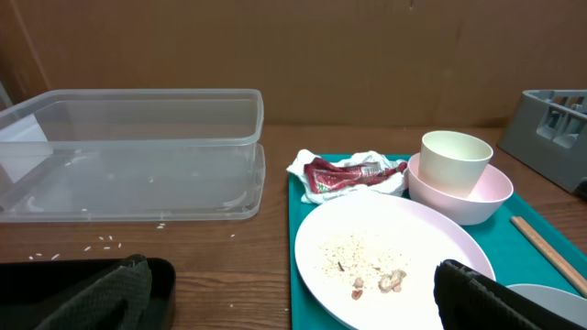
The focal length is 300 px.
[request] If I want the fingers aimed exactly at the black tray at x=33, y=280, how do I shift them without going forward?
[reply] 22.4 centimetres left; 12.8 centimetres down
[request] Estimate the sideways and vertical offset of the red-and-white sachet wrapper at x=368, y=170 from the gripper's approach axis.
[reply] 9.8 centimetres right; 11.0 centimetres down
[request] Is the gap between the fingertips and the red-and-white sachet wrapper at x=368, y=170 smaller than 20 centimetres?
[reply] No
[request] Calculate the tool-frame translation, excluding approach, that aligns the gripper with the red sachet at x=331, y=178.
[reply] 4.7 centimetres right; 11.1 centimetres down
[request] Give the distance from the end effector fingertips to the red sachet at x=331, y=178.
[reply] 29.5 centimetres
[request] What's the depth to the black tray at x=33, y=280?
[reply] 25.3 centimetres
